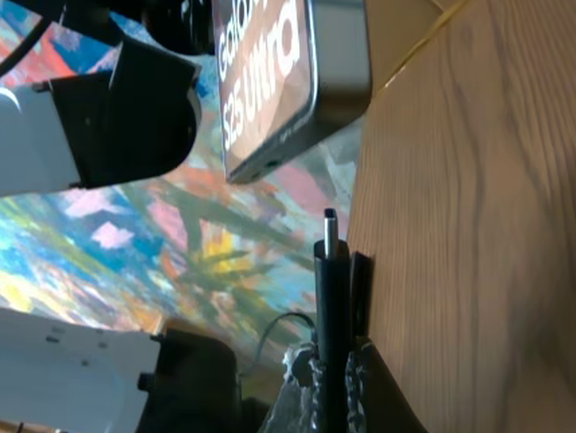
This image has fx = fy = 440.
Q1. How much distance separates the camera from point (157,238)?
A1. 48.6 inches

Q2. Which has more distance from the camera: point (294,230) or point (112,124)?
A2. Point (294,230)

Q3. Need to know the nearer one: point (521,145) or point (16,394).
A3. Point (16,394)

